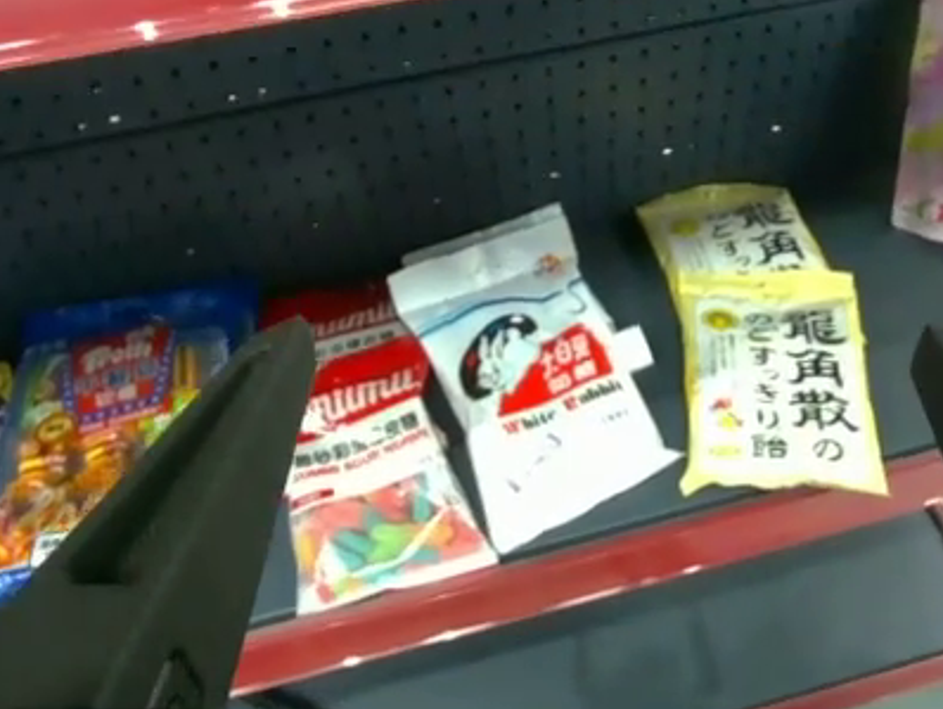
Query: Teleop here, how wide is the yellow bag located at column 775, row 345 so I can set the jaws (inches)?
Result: 4.9 inches
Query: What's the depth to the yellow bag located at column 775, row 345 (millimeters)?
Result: 565 millimeters
